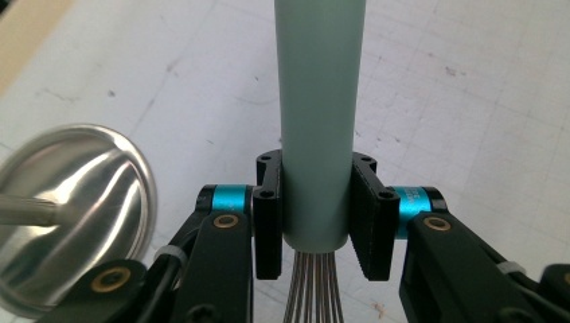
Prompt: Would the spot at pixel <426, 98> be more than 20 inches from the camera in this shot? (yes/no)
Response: no

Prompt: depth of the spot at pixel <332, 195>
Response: 3.5 inches

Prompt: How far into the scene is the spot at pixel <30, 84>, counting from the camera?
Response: 10.1 inches

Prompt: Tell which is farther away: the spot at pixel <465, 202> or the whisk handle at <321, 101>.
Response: the spot at pixel <465, 202>

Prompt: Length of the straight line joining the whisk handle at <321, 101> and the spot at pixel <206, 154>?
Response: 6.6 inches

